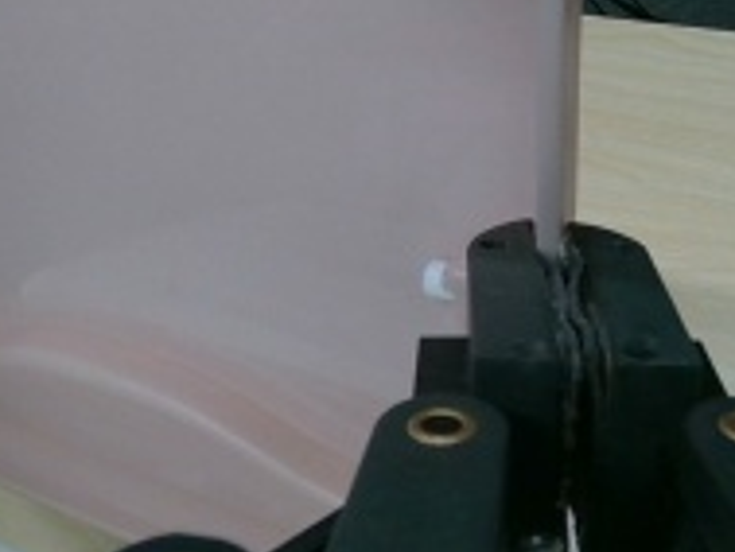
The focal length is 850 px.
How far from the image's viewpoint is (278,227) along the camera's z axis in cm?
18.0

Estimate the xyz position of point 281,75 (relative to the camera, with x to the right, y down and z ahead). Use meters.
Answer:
(-0.016, -0.038, 0.163)

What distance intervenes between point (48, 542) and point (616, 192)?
0.282m

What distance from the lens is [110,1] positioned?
17.5 cm

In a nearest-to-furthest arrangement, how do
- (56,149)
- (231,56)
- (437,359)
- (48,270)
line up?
1. (437,359)
2. (231,56)
3. (56,149)
4. (48,270)

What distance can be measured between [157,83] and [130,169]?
0.022m

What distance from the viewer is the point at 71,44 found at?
0.184 m

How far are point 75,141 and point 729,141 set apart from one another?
303mm

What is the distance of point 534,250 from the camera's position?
4.07 inches

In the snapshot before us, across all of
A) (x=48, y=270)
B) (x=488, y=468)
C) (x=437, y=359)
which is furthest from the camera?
(x=48, y=270)

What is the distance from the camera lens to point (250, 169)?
0.579 ft

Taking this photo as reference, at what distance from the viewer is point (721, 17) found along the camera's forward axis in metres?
1.363

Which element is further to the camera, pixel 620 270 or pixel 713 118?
pixel 713 118

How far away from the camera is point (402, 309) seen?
0.560 ft

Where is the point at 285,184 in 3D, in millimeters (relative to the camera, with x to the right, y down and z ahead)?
(-16, -19, 174)

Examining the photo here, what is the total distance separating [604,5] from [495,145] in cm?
147.1

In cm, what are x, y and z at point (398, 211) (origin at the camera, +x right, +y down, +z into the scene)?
(0.6, -1.2, 16.2)

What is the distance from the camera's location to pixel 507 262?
0.099 meters

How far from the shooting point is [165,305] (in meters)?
0.206

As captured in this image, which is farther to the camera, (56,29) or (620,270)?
(56,29)

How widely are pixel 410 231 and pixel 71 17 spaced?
8.4 cm

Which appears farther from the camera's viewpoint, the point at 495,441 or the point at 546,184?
the point at 546,184
